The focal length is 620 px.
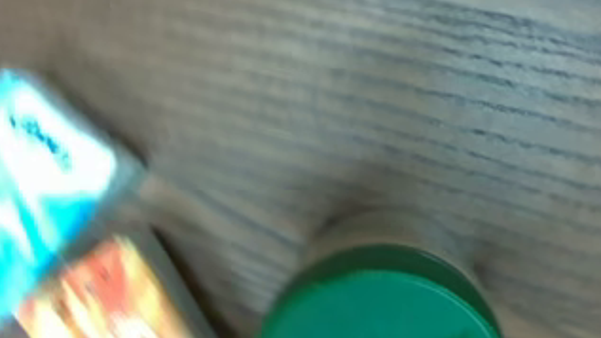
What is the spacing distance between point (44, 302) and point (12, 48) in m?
0.10

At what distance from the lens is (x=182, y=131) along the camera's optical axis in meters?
0.23

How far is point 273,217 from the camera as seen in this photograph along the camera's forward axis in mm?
230

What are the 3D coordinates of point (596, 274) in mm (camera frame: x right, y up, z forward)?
(106, -38, 212)

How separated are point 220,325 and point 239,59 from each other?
0.10 m

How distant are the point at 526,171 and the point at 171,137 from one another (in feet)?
0.43

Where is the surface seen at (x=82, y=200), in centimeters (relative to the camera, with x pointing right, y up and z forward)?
(-7.3, -1.1, 21.4)

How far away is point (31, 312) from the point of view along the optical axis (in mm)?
222

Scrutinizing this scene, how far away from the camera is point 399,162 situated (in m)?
0.22

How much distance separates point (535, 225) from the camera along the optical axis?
214 millimetres

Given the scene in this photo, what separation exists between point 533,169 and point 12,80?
183 mm

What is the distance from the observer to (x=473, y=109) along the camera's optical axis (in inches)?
8.44

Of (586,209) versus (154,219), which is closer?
(586,209)

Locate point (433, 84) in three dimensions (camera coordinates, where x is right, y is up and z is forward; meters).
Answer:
(0.048, 0.030, 0.216)

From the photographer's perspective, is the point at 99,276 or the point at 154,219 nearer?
the point at 99,276

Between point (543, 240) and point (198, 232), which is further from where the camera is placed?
point (198, 232)

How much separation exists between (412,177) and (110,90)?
4.59 inches

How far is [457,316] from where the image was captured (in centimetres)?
12.6

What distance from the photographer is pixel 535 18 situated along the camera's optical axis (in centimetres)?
20.8

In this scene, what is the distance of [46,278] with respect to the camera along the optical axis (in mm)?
221

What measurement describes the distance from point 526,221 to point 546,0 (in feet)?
0.26
